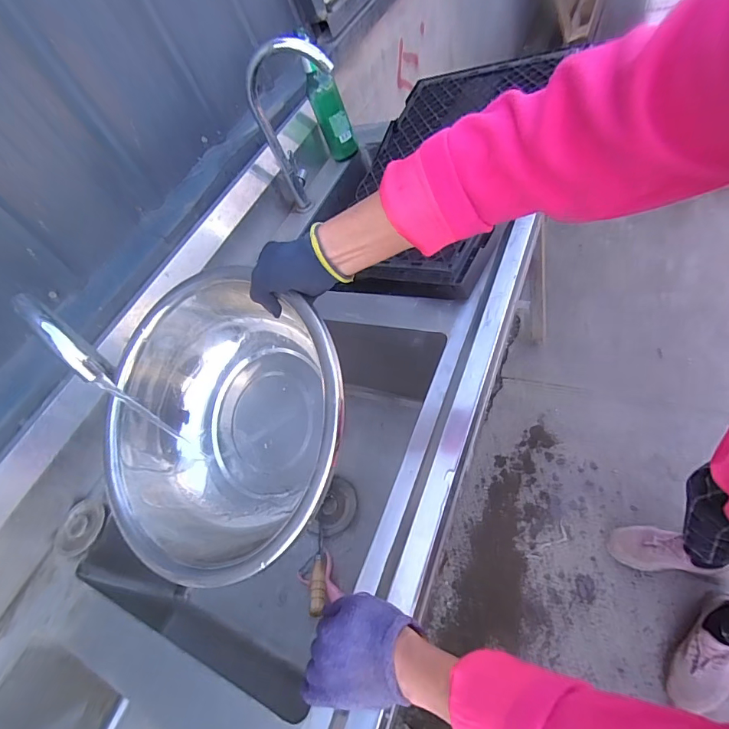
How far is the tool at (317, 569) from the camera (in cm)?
72.9
